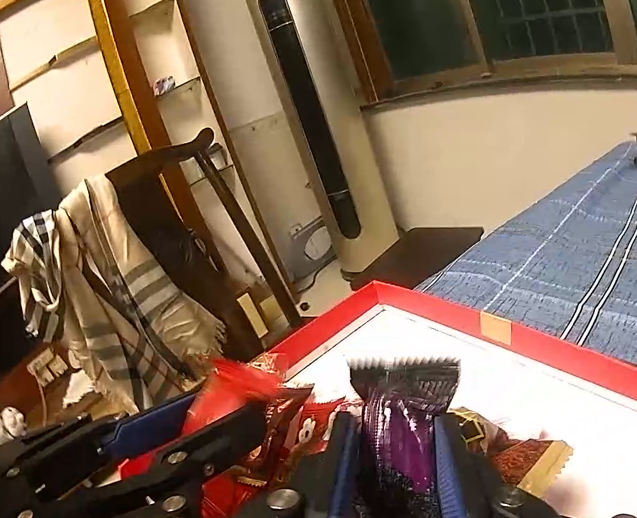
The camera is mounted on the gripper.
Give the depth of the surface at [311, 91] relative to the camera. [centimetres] approximately 172.3 centimetres
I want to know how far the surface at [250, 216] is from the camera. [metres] approximately 1.985 metres
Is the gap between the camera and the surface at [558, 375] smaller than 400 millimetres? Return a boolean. true
